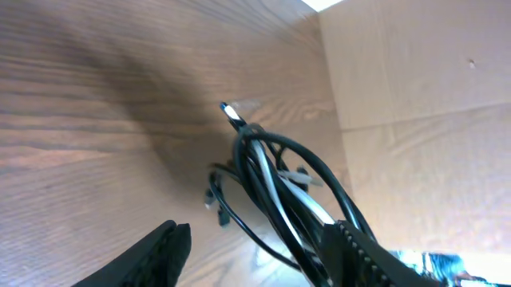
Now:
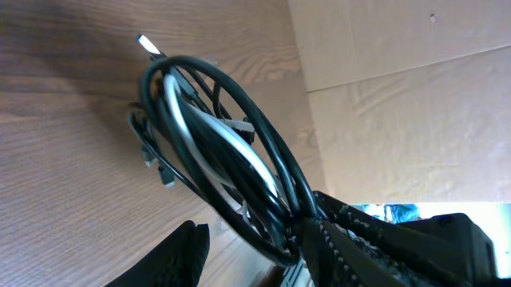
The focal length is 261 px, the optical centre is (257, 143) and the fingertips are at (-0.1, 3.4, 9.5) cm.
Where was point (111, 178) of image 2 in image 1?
[166, 209]
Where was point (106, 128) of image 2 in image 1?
[163, 165]
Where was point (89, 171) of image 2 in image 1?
[150, 202]
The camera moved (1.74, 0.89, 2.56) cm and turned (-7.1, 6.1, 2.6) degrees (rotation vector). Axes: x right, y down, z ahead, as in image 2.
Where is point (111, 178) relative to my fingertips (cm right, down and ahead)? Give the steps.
In image 1: (166, 209)
Lens distortion: small
Corrected for the turn = (166, 209) rotated by (7.1, -6.1, -2.6) degrees = (139, 182)
Parallax in x = 139 - 111 = 28 px
Pixels from centre = 139 - 257 = -118 px
Depth = (focal length · move right - pixels from centre · move ahead) / parallax = (261 · 1.74 - (-118) · 2.56) / 28 = (454.14 - (-302.08)) / 28 = 756.22 / 28 = 27.0 cm
Right of the camera ≈ -15.3 cm
Down from the camera ≈ 3.6 cm
Offset = (right, down, depth) - fingertips = (-15.3, 3.6, 27.0) - (-0.1, 3.4, 9.5) = (-15.2, 0.2, 17.5) cm
Is that point where the fingertips would close? no
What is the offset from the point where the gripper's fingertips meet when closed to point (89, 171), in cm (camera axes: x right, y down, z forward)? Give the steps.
In image 1: (150, 202)
Lens distortion: small
Corrected for the turn = (150, 202) rotated by (7.1, -6.1, -2.6) degrees = (121, 176)
Parallax in x = 121 - 89 = 32 px
Pixels from centre = 121 - 257 = -136 px
Depth = (focal length · move right - pixels from centre · move ahead) / parallax = (261 · 1.74 - (-136) · 2.56) / 32 = (454.14 - (-348.16)) / 32 = 802.3 / 32 = 25.1 cm
Right of the camera ≈ -16.4 cm
Down from the camera ≈ 2.7 cm
Offset = (right, down, depth) - fingertips = (-16.4, 2.7, 25.1) - (-0.1, 3.4, 9.5) = (-16.3, -0.7, 15.6) cm
Is that point where the fingertips would close? no
